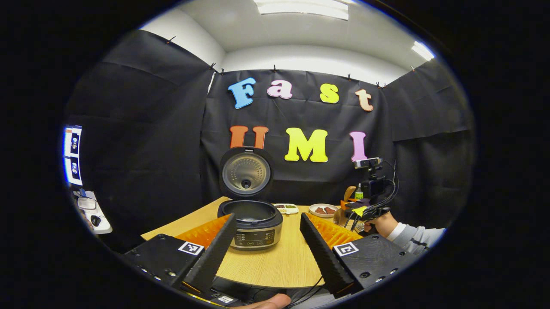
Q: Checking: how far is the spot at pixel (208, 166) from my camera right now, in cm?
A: I'd say 108.2 centimeters.
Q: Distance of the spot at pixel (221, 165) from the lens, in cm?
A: Looks like 49.9 centimeters.
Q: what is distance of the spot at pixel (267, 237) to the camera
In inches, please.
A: 14.0 inches.
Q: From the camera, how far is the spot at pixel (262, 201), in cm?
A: It's roughly 54.7 centimeters from the lens.
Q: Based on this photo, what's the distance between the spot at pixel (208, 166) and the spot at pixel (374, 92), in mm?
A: I get 1880 millimeters.
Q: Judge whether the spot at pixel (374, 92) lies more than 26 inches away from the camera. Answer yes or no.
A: yes
